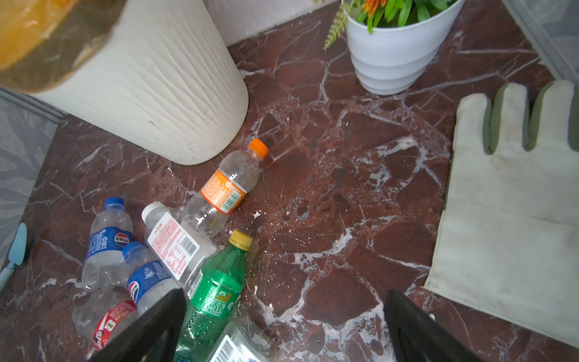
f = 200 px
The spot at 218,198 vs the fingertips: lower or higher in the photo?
Higher
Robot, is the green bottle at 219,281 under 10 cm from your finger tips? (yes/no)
No
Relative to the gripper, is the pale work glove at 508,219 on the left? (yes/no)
No
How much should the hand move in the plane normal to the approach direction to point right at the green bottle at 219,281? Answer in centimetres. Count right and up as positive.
[-7.3, -12.5]
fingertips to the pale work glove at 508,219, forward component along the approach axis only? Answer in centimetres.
11.1
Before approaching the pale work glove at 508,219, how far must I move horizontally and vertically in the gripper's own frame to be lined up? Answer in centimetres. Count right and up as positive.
[24.1, -4.1]
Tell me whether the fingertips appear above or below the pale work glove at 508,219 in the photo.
Below
